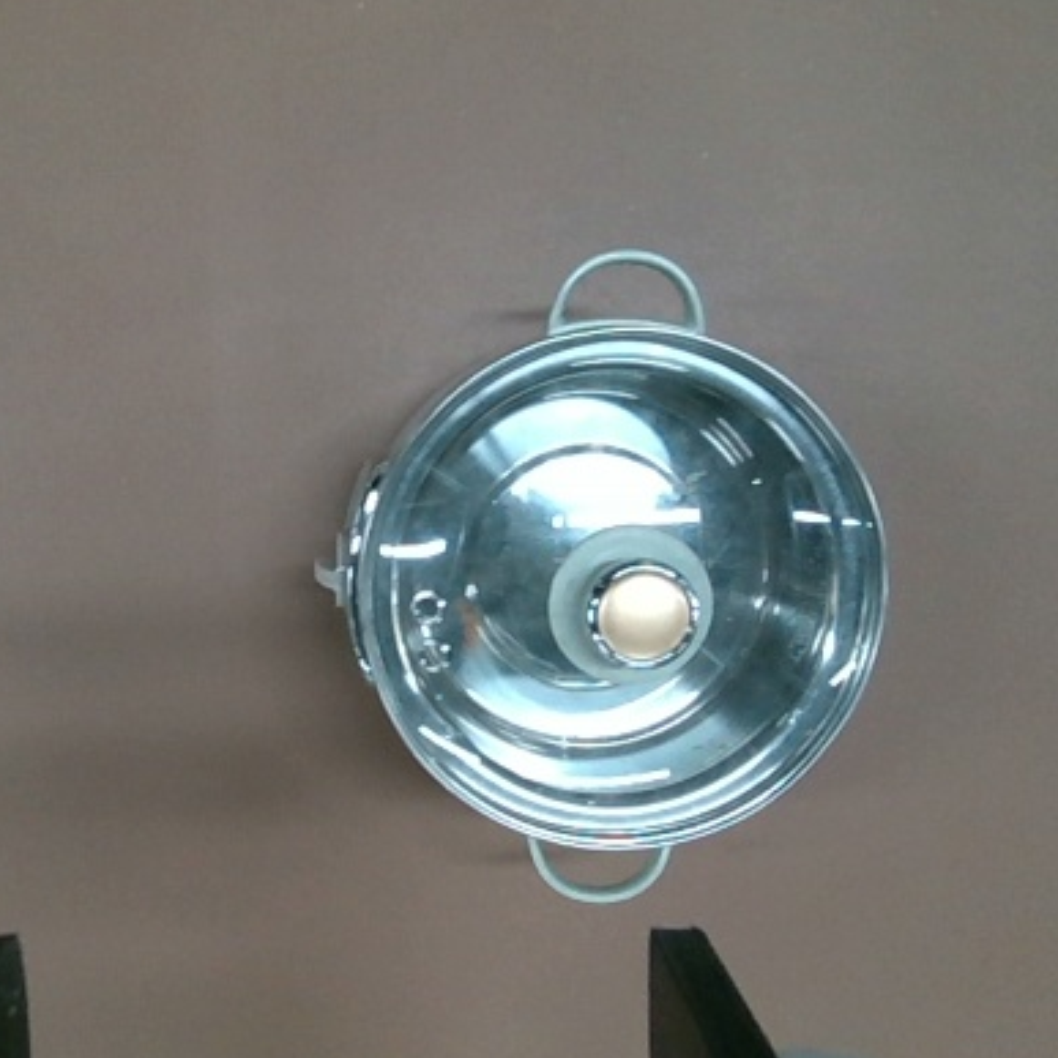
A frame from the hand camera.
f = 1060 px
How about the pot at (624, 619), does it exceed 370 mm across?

No.

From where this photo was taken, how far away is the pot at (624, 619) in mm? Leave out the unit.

431

